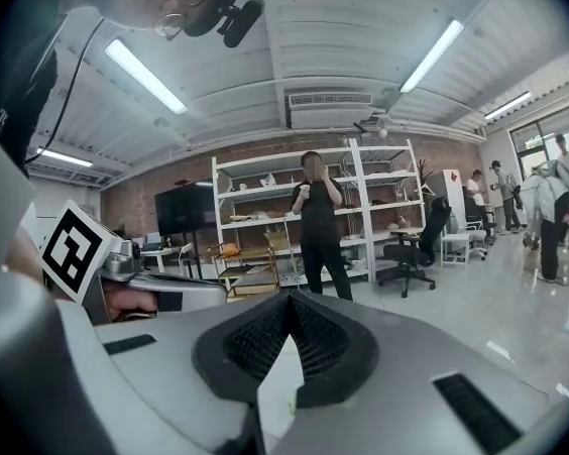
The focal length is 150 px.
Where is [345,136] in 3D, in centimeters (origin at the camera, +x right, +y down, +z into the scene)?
(111.5, -166.3, 238.8)

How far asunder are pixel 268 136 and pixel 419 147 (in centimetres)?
318.0

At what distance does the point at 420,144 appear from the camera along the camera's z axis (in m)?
2.314

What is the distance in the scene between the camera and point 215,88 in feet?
4.822

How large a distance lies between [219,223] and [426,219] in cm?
339.3

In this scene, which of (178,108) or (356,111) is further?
(356,111)

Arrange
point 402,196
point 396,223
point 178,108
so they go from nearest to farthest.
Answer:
point 178,108
point 402,196
point 396,223

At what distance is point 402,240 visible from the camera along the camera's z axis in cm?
171.6

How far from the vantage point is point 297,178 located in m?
2.440

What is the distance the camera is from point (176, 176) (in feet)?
8.492

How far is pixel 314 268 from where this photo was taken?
142.3 centimetres

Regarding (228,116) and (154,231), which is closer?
(228,116)

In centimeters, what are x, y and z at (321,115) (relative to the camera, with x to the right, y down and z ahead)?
(56.1, -173.7, 197.1)

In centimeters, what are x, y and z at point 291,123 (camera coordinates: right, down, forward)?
(9.7, -174.7, 223.0)

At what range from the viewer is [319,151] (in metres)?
1.823

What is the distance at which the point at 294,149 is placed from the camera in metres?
2.461

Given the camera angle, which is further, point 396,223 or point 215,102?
point 396,223

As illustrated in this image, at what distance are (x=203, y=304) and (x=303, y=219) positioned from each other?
4.188 ft

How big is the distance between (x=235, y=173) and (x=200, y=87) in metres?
1.348

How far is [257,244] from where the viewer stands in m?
2.558

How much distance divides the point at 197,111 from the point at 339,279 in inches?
119.05

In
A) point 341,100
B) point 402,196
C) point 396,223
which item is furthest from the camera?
point 396,223

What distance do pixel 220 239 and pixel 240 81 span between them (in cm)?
214.2
